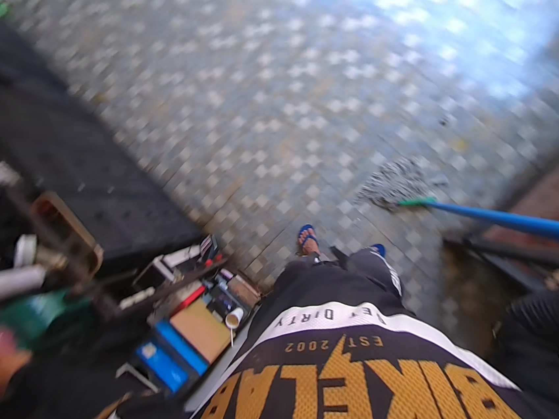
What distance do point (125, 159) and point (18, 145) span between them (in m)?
0.61

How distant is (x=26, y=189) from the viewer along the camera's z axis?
784mm

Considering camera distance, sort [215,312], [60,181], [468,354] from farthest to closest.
[215,312]
[60,181]
[468,354]

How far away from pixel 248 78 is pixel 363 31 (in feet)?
2.37

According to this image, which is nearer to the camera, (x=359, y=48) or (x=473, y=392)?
(x=473, y=392)

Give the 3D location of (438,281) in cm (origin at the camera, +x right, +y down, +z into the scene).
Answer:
(88.9, 40.0, 131.6)

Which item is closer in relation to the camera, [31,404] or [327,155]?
[31,404]

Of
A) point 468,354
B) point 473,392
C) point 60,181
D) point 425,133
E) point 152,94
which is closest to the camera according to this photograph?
point 473,392

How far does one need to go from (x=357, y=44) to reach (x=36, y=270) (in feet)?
5.68

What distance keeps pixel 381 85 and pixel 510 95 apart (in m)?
0.65

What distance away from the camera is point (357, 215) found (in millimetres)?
1378

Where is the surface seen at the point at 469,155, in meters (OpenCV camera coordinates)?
(1.036, -0.294, 1.287)

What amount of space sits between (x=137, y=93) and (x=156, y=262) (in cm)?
115.3

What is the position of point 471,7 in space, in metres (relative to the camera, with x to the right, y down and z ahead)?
(1.050, -1.102, 1.285)

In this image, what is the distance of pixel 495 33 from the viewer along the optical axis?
1.27m

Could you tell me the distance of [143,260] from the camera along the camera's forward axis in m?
1.00

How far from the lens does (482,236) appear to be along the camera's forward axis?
1135 mm

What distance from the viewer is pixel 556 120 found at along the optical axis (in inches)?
46.04

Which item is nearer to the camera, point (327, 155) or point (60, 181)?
point (60, 181)

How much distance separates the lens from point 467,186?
50.26 inches

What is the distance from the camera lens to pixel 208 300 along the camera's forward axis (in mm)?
1230

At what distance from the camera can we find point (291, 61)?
143.2 centimetres

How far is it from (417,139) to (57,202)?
1675 mm
